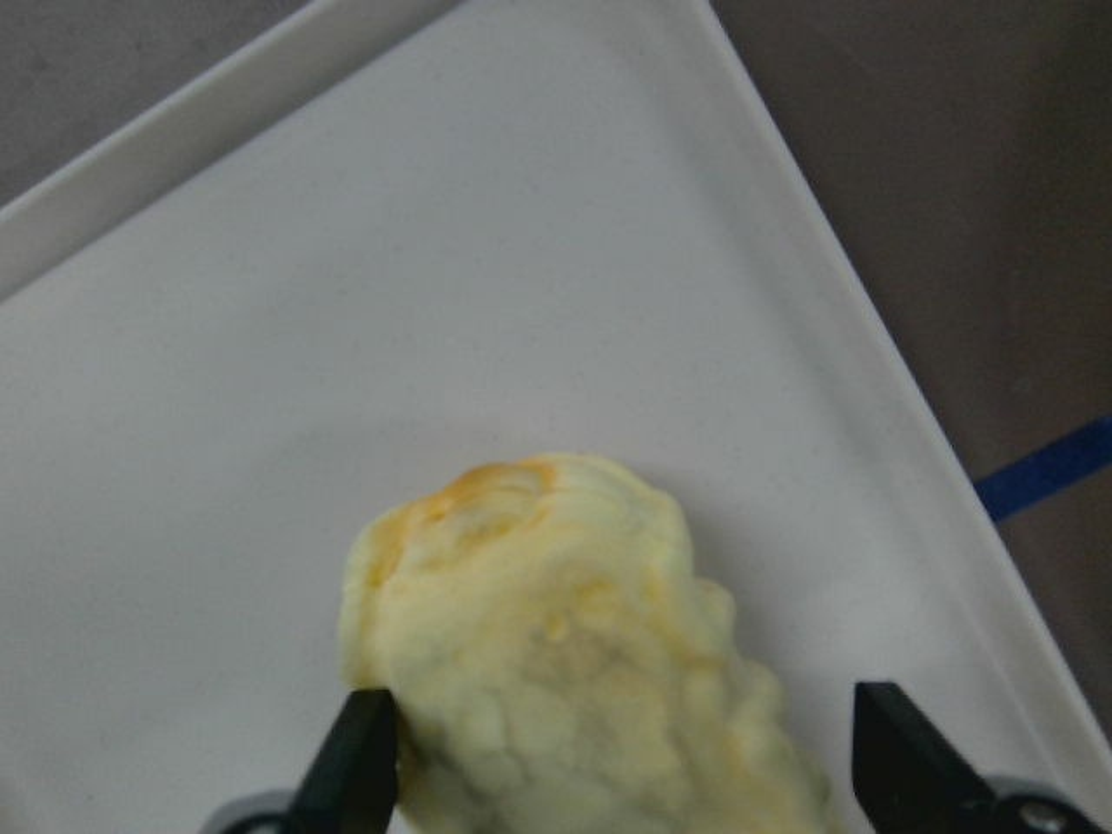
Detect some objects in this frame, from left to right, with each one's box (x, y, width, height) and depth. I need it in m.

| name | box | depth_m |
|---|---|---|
| white tray | [0, 0, 1112, 834] | 0.162 |
| yellow bread | [341, 453, 498, 381] | 0.129 |

